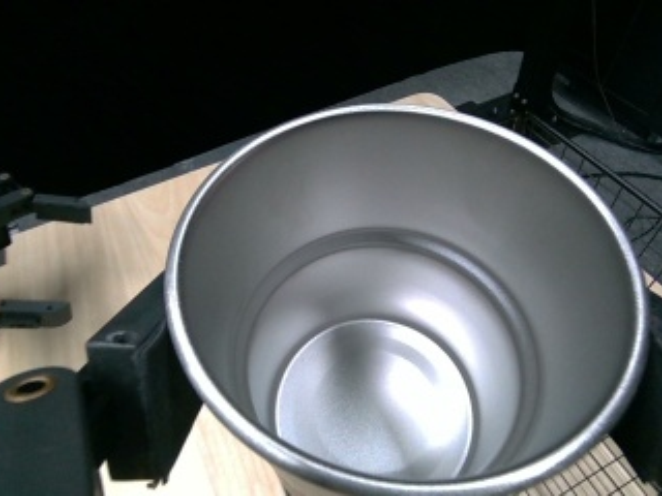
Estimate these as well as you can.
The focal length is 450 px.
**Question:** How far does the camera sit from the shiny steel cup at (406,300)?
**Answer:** About 11.9 centimeters.

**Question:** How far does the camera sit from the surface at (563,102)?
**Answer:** About 151.3 centimeters.

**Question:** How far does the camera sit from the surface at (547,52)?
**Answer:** About 128.6 centimeters.

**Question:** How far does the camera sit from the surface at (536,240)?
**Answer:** About 9.0 centimeters.

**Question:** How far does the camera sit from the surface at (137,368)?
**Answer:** About 6.3 centimeters.

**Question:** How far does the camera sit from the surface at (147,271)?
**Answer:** About 41.5 centimeters.

